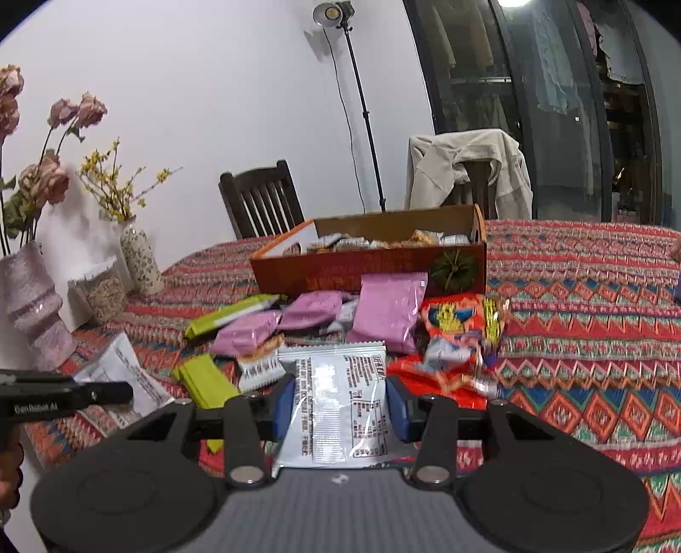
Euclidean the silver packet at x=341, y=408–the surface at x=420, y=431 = 42 millimeters
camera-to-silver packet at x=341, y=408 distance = 125 millimeters
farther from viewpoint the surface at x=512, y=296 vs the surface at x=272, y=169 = the surface at x=272, y=169
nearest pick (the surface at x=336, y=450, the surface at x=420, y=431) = the surface at x=420, y=431
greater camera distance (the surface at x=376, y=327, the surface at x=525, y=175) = the surface at x=525, y=175
